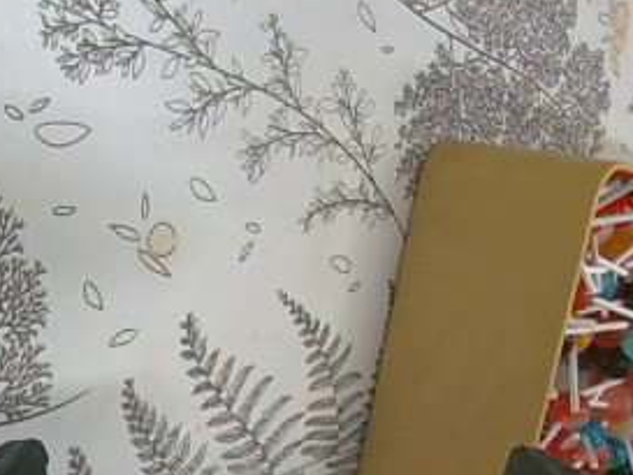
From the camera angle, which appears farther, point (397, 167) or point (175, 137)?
point (397, 167)

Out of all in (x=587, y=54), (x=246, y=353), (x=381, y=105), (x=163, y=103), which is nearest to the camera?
(x=163, y=103)

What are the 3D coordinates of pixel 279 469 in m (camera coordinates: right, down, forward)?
(-0.009, 0.059, 0.228)

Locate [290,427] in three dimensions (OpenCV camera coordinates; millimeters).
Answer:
(-6, 48, 228)

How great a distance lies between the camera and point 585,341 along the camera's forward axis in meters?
0.314

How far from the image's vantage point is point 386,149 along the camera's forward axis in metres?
0.237

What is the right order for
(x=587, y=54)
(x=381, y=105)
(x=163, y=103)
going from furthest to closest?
(x=587, y=54) → (x=381, y=105) → (x=163, y=103)

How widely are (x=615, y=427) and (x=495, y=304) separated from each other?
14.7cm

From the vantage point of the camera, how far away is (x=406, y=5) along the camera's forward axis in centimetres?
23.3

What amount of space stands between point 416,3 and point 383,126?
0.031m

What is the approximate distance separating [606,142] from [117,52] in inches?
8.30

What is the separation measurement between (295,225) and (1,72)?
0.082 m

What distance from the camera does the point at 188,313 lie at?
0.641 ft

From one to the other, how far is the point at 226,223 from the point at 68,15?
0.056 meters

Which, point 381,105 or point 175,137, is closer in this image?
point 175,137

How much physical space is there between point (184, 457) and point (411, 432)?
0.068 m

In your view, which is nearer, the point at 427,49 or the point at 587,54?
the point at 427,49

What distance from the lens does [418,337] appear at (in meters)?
0.242

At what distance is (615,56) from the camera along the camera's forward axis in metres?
0.322

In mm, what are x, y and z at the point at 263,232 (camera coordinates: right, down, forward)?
(-12, -1, 208)

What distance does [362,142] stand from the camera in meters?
0.230

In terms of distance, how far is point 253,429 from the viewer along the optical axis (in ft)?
0.714

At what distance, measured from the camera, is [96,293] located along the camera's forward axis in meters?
0.177
